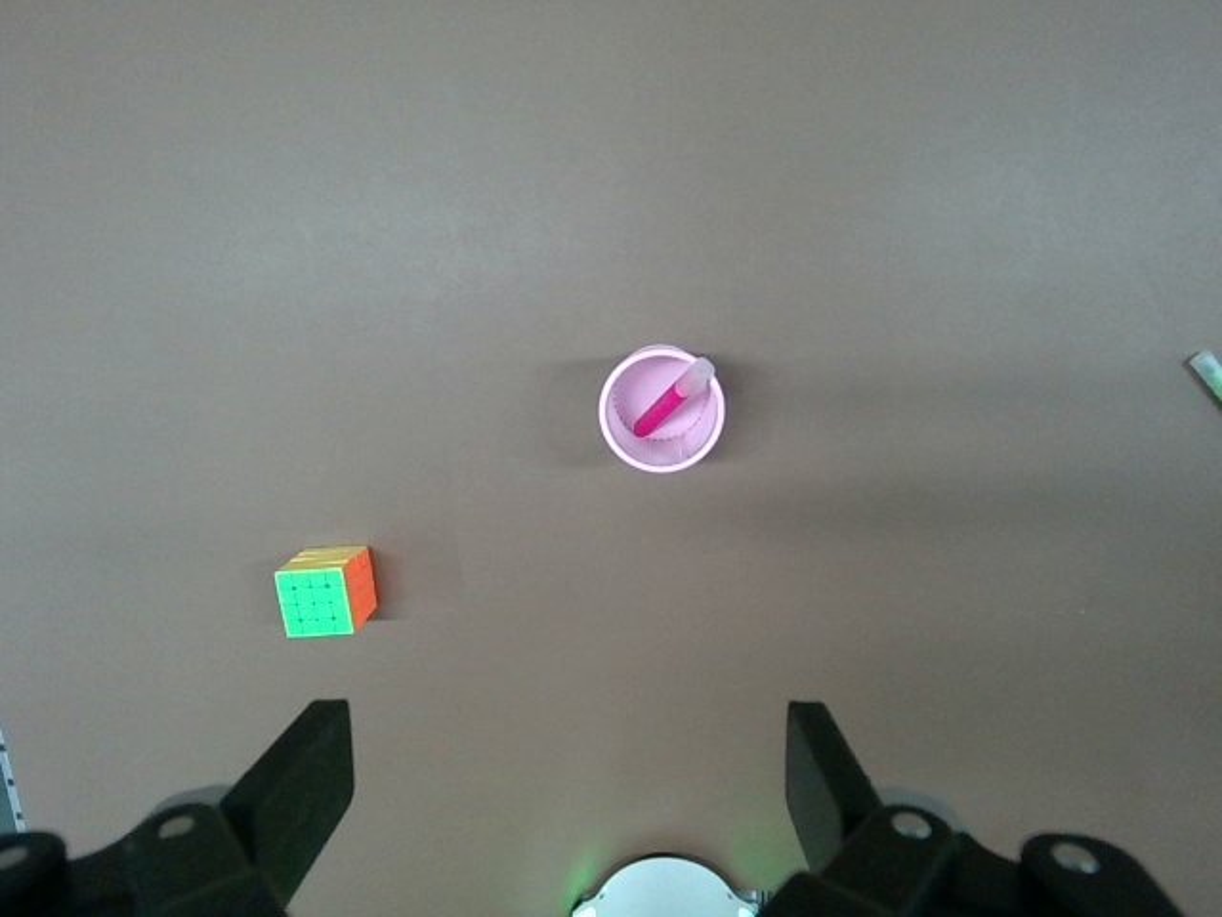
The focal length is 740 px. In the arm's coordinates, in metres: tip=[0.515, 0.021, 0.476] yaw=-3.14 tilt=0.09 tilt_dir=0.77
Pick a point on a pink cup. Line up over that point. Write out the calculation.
Pink cup: at (659, 447)
Where the gripper would land: (641, 454)
Gap right in the image ~ 0.015 m
Gap up in the image ~ 0.010 m
Image right, in the arm's axes = (cos(yaw), sin(yaw)) = (cos(-3.14), sin(-3.14)) = (-1.000, -0.002)
Image up, in the arm's axes = (-sin(yaw), cos(yaw)) = (0.002, -1.000)
Move = gap right * image right + gap up * image up = 0.015 * (-1.000, -0.002) + 0.010 * (0.002, -1.000) = (-0.015, -0.010) m
New position = tip + move = (0.515, 0.021) + (-0.015, -0.010) = (0.500, 0.011) m
Length of the move = sqrt((-0.015)**2 + (-0.010)**2) = 0.018 m
Lined up before moving (within 0.02 m)? 0.018 < 0.02, so yes
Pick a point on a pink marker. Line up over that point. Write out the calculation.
Pink marker: at (694, 381)
Where the gripper would land: (641, 454)
Gap right in the image ~ 0.041 m
Gap up in the image ~ 0.066 m
Image right, in the arm's axes = (cos(yaw), sin(yaw)) = (cos(-3.14), sin(-3.14)) = (-1.000, -0.002)
Image up, in the arm's axes = (-sin(yaw), cos(yaw)) = (0.002, -1.000)
Move = gap right * image right + gap up * image up = 0.041 * (-1.000, -0.002) + 0.066 * (0.002, -1.000) = (-0.041, -0.066) m
New position = tip + move = (0.515, 0.021) + (-0.041, -0.066) = (0.474, -0.045) m
Length of the move = sqrt((-0.041)**2 + (-0.066)**2) = 0.078 m
Lined up before moving (within 0.02 m)? 0.078 >= 0.02, so no
